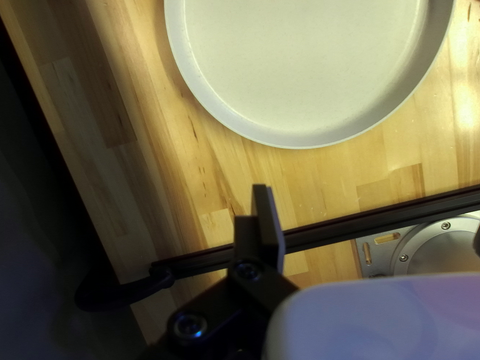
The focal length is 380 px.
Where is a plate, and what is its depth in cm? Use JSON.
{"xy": [301, 68], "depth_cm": 36.1}
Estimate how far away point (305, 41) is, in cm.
35.3
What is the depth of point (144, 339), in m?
0.497
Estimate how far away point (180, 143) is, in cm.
39.5
